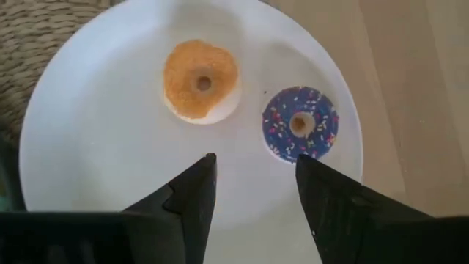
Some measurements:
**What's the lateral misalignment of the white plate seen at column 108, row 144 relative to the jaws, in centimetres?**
8.9 left

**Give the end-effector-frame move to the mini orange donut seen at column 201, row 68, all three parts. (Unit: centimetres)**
2.9 left, 4.2 up, 3.6 forward

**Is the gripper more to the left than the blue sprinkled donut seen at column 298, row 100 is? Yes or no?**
yes

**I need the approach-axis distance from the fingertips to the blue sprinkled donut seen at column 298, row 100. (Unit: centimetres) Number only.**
4.2

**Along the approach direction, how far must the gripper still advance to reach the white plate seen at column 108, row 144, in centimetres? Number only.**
3.9

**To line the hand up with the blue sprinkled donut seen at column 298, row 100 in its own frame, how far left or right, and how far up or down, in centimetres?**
2.7 right, 2.4 up

